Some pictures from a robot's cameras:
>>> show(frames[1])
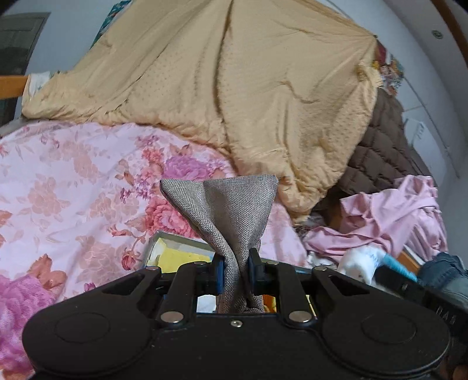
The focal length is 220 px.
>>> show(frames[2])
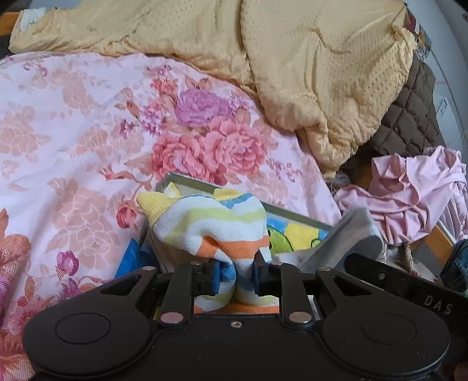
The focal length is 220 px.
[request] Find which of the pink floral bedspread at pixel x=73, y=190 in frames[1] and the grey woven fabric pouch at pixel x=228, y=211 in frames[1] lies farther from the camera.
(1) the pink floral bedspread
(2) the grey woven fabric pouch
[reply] 1
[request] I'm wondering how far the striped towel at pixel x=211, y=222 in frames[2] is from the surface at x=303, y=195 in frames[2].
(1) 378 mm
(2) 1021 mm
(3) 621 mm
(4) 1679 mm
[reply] 1
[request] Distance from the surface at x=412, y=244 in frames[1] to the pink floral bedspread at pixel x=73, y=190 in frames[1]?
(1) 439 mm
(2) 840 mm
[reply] 2
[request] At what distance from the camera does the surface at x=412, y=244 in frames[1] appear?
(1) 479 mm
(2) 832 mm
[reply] 1
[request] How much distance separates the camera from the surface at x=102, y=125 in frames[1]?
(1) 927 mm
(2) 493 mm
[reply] 2
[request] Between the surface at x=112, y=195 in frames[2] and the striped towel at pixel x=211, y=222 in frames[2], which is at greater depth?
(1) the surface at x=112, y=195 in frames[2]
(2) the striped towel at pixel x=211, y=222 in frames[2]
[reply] 1
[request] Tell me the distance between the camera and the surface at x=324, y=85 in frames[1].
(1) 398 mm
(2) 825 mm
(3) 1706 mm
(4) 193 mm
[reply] 2
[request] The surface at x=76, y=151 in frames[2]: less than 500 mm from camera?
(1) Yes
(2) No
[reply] 1
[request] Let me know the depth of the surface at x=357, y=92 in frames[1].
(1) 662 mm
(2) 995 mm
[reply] 1
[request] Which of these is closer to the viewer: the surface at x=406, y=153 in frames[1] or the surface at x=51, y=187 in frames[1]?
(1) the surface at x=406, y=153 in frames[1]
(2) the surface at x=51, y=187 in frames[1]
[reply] 2
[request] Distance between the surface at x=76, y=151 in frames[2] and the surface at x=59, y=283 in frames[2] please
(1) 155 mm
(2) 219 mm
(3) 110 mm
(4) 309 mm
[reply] 1
